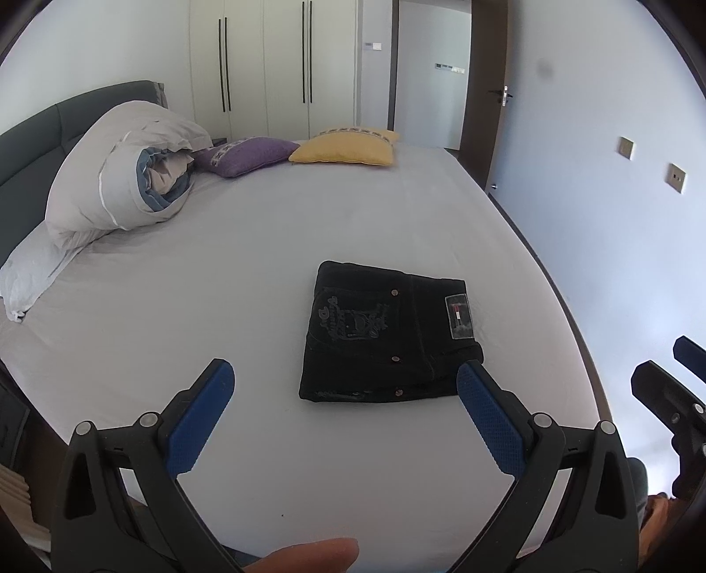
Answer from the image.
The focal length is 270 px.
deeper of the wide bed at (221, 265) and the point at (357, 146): The point at (357, 146)
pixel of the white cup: Not found
